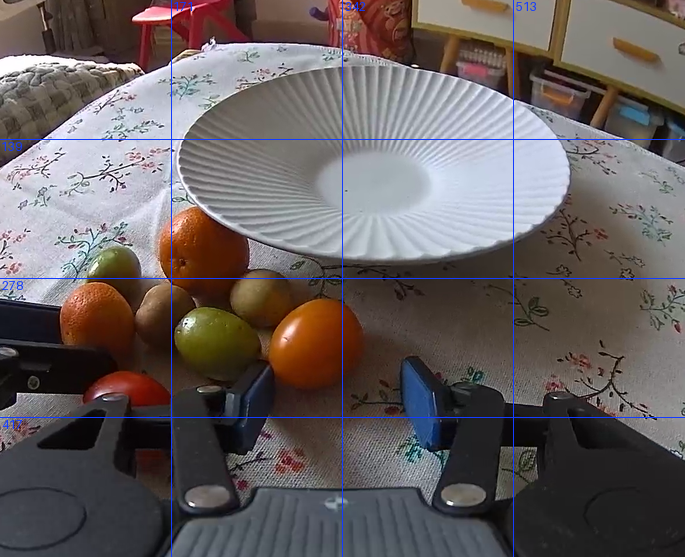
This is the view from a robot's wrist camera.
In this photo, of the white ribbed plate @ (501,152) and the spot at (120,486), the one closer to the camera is the spot at (120,486).
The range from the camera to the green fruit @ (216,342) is 13.7 cm.
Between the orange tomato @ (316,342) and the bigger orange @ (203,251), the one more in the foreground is the orange tomato.
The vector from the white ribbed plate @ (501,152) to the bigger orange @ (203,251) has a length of 17.3 cm.
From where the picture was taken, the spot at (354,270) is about 20.0 cm away.
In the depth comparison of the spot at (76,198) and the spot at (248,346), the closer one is the spot at (248,346).
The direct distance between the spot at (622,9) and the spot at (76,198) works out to 109.5 cm.
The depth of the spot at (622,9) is 69.5 cm.
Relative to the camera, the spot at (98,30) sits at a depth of 155.2 cm.
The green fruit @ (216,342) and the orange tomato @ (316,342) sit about 3.3 cm from each other.
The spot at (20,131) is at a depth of 32.8 cm.
